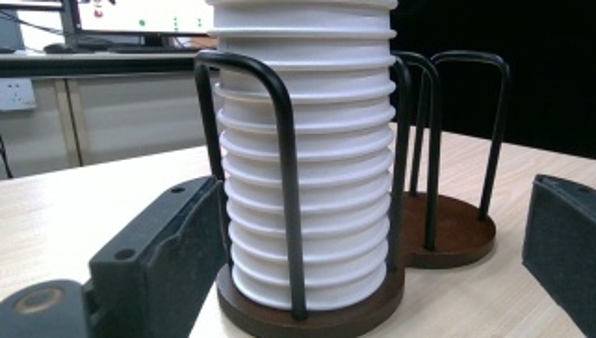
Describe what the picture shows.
A gripper's dark fingers are open on either side of a white ribbed stack standing in a black-railed holder on a light wooden table.

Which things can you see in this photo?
There is a stack of white ribbed items, a dark wood and black metal holder, two dark gripper fingers, a light wood table, a monitor and a wall socket.

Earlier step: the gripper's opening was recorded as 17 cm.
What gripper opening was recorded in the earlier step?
The recorded gripper opening was 17 cm.

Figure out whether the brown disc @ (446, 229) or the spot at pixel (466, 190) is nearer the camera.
The closer one is the brown disc @ (446, 229).

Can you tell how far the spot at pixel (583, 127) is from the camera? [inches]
I'd estimate 40.2 in.

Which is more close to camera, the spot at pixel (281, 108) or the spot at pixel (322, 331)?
The spot at pixel (281, 108) is nearer.

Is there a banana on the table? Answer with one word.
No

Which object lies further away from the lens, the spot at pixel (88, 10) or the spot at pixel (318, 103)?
The spot at pixel (88, 10), by depth.

